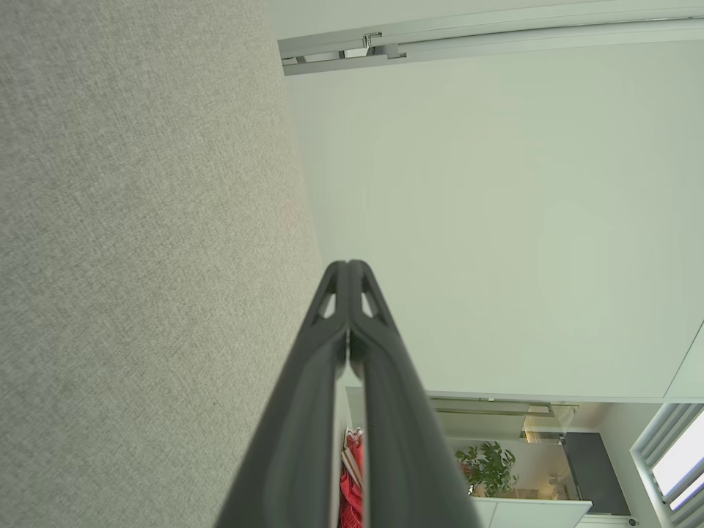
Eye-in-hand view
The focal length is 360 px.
From the lens, the point at (223, 477) is about 22 centimetres away.
The vector from the point at (83, 75) to the point at (356, 235) has a length of 72 centimetres.
The actual distance between the point at (223, 477) and the point at (121, 261) is close to 15 centimetres.
The distance from the camera to the point at (356, 235) minus the distance to the point at (83, 75) comes out to 71 centimetres.
The scene depth at the point at (69, 279) is 13 centimetres.
The point at (407, 279) appears at a camera distance of 88 centimetres.
